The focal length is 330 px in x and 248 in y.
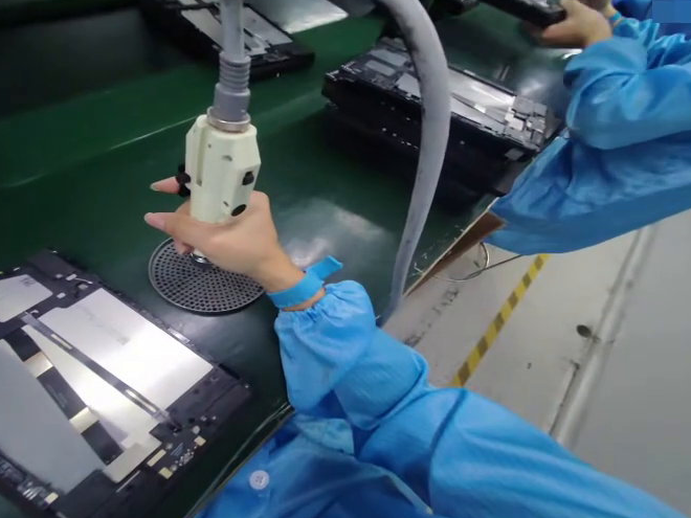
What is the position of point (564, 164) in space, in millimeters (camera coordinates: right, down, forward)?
(514, -298, 862)

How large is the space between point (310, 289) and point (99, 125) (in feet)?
1.181

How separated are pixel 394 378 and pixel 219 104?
28.3 cm

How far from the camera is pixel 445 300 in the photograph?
134.9 centimetres

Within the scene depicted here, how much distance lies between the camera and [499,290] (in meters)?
1.482

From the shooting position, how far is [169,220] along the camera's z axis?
0.725 ft

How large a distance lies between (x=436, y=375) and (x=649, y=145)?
39.21 inches

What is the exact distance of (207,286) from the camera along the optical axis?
312mm

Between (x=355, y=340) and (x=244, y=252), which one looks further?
(x=355, y=340)

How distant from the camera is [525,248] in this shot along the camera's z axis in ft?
3.437

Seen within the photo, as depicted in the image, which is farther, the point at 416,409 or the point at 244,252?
the point at 416,409

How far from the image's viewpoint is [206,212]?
0.213 meters

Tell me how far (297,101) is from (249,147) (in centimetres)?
38.6

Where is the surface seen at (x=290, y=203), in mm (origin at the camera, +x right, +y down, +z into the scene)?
(-69, -90, 404)

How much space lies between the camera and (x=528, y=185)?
2.863ft

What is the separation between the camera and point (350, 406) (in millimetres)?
301

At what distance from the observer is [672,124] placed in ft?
2.002

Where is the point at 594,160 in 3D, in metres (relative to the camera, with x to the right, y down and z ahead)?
(0.542, -0.289, 0.806)

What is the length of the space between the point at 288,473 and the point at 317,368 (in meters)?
0.211

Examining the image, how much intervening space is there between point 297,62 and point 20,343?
60.2 centimetres
